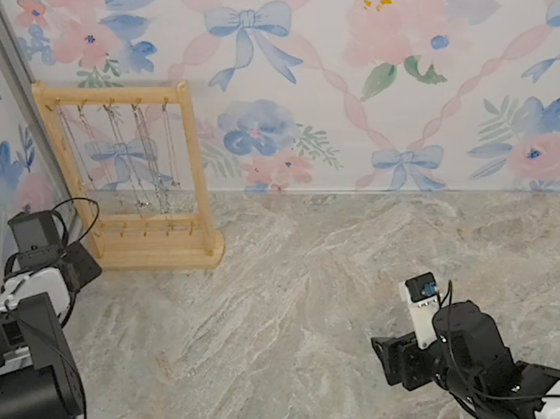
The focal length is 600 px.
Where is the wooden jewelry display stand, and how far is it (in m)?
(180, 242), 1.128 m
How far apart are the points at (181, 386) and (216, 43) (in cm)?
57.7
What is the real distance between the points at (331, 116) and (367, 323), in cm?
39.3
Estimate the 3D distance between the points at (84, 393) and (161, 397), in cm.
37.0
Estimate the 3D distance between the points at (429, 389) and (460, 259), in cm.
28.5
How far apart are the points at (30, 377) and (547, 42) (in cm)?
92.3
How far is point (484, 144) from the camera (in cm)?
117.9
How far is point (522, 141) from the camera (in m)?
1.174
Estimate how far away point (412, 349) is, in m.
0.771
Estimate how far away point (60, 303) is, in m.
0.753
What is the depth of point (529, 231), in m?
1.178
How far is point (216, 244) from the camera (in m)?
1.135
